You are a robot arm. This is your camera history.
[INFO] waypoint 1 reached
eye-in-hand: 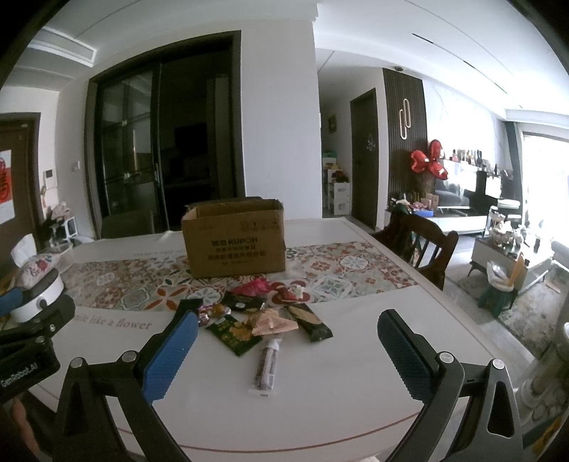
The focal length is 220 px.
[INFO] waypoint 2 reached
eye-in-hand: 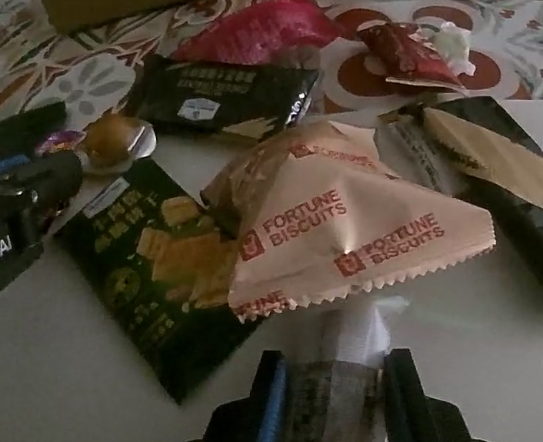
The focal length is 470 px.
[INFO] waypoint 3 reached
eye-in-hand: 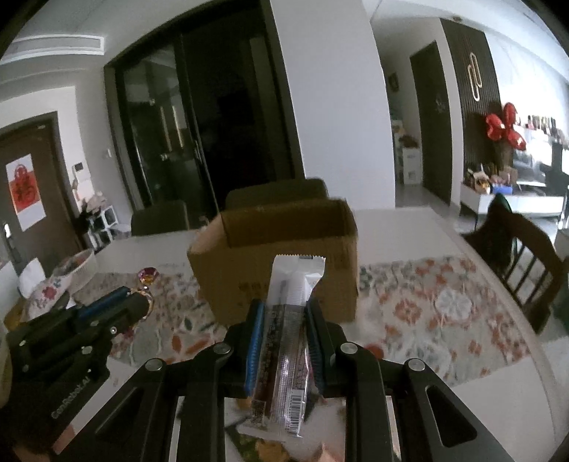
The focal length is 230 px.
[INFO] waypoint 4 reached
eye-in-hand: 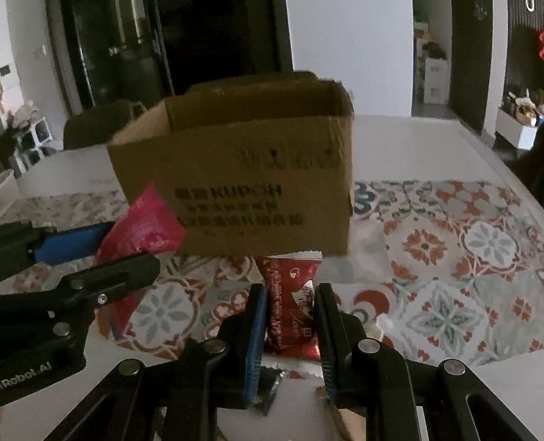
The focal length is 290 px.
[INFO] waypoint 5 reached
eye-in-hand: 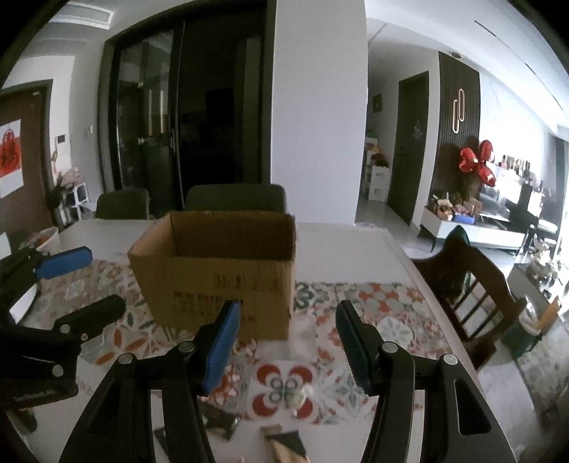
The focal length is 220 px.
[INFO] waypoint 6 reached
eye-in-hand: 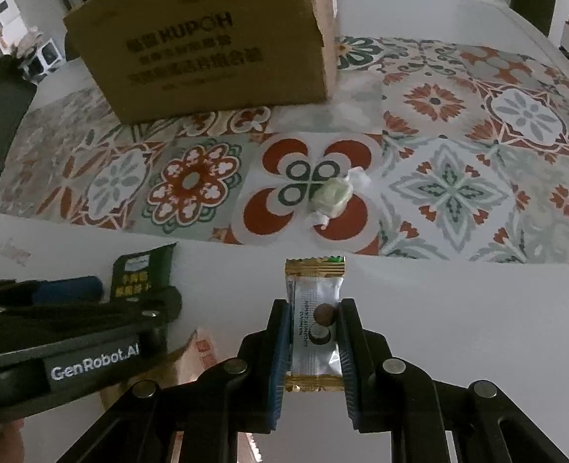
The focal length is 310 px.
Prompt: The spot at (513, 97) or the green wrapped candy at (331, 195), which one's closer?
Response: the green wrapped candy at (331, 195)

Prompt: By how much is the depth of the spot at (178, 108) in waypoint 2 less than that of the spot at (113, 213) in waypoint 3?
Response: 1.59m

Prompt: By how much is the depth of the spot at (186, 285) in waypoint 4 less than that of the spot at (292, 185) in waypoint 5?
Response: 1.12m

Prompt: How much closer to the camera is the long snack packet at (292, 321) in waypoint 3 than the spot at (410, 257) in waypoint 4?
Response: 0.17m

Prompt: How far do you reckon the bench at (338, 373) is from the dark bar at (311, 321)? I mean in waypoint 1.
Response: around 0.10m

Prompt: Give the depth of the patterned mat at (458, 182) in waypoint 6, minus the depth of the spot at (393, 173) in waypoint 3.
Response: -1.18m

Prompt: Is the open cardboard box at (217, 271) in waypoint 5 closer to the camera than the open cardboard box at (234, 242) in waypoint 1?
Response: yep

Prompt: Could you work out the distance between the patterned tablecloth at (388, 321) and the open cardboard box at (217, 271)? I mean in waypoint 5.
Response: around 0.30m

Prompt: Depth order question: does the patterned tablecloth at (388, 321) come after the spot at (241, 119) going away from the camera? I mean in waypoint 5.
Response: nope

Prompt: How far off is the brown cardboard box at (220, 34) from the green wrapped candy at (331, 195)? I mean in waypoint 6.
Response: around 0.15m

